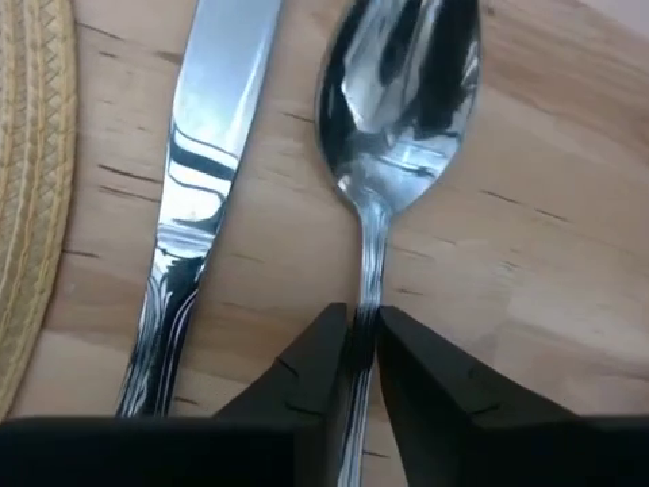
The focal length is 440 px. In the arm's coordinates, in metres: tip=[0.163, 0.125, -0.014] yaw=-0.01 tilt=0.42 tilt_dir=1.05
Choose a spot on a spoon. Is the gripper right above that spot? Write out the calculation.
Spoon: at (396, 81)
Spot straight below the gripper: (359, 320)
Offset right in the picture ≈ 0.006 m
Offset up in the picture ≈ 0.059 m
Picture right, in the arm's axes = (cos(yaw), sin(yaw)) = (cos(-0.01), sin(-0.01)) = (1.000, -0.010)
Picture up, in the arm's axes = (-sin(yaw), cos(yaw)) = (0.010, 1.000)
Move = offset right * picture right + offset up * picture up = 0.006 * (1.000, -0.010) + 0.059 * (0.010, 1.000) = (0.007, 0.059) m
Target = tip + move = (0.163, 0.125) + (0.007, 0.059) = (0.170, 0.184) m
Distance to move = sqrt(0.007^2 + 0.059^2) = 0.059 m
Lined up (within 0.02 m)? 0.059 >= 0.02, so no
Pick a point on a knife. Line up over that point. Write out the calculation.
Knife: at (200, 176)
Spot straight below the gripper: (359, 320)
Offset right in the picture ≈ -0.039 m
Offset up in the picture ≈ 0.035 m
Picture right, in the arm's axes = (cos(yaw), sin(yaw)) = (cos(-0.01), sin(-0.01)) = (1.000, -0.010)
Picture up, in the arm's axes = (-sin(yaw), cos(yaw)) = (0.010, 1.000)
Move = offset right * picture right + offset up * picture up = -0.039 * (1.000, -0.010) + 0.035 * (0.010, 1.000) = (-0.039, 0.035) m
Target = tip + move = (0.163, 0.125) + (-0.039, 0.035) = (0.124, 0.160) m
Distance to move = sqrt((-0.039)^2 + 0.035^2) = 0.052 m
Already lined up (within 0.02 m)? 0.052 >= 0.02, so no
